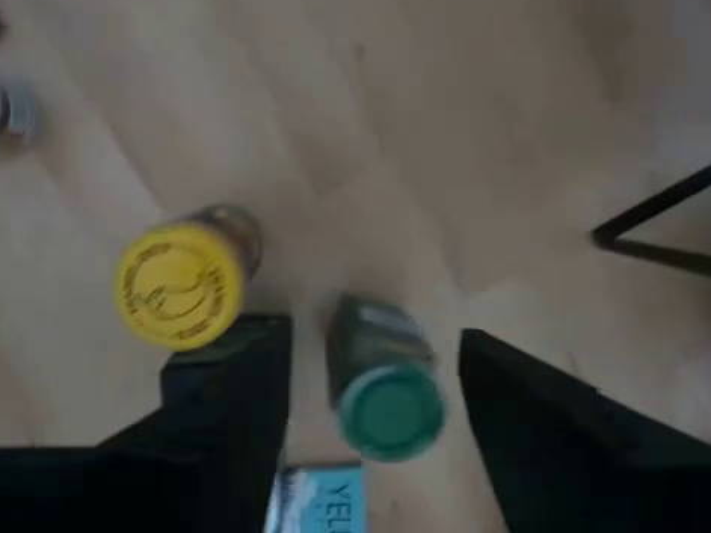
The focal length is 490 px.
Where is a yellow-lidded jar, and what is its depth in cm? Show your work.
Pixel: (189, 266)
Edge pixels: (172, 225), (214, 338)
Size in the image = √((214 − 172)² + (338 − 225)²) = 121 px
Actual size ≈ 4.5 cm
Depth = focal length × actual size / size in the image = 490 × 4.5 / 121 = 18.2 cm
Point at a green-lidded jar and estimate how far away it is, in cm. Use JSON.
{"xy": [387, 397], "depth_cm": 19.7}
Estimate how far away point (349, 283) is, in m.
0.30
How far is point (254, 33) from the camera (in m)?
0.27
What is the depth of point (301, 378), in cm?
30.6
